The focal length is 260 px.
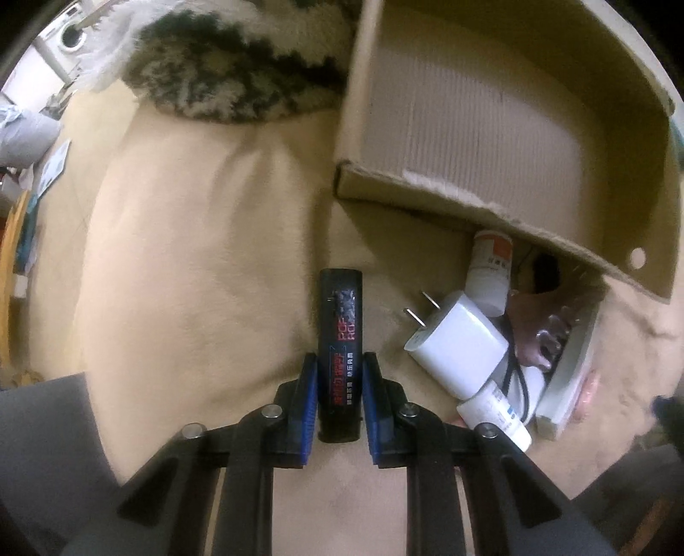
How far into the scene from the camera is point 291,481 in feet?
0.341

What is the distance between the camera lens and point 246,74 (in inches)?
4.51

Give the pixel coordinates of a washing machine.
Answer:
(71,36)

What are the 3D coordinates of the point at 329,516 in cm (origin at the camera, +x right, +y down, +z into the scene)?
(-0.5, 12.0, 10.2)

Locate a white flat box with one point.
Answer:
(564, 377)

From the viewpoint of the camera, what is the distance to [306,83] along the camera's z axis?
125mm

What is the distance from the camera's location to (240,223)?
0.383 ft

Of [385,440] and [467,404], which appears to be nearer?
[385,440]

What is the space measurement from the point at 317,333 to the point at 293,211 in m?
0.058

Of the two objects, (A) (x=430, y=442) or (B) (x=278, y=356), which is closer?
(A) (x=430, y=442)

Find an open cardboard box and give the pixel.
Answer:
(491, 111)

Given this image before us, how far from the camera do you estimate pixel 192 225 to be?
0.116 metres

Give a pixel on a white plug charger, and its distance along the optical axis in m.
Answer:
(460,342), 0.101 m

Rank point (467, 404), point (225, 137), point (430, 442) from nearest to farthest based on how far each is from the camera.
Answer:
point (430, 442), point (467, 404), point (225, 137)

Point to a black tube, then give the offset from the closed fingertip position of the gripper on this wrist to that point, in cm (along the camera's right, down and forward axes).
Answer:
(339, 324), offset (0.1, -2.1, -2.7)

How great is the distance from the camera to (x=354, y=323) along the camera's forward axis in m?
0.105

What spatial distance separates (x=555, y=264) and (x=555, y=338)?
49 mm

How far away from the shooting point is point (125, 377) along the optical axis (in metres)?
0.104

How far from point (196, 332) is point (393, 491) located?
0.128 metres

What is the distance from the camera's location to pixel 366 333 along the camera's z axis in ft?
0.378

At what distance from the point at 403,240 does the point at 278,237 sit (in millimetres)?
59

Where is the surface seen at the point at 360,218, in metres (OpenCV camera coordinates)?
(0.010, -0.034, 0.122)

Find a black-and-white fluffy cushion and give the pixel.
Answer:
[231,59]
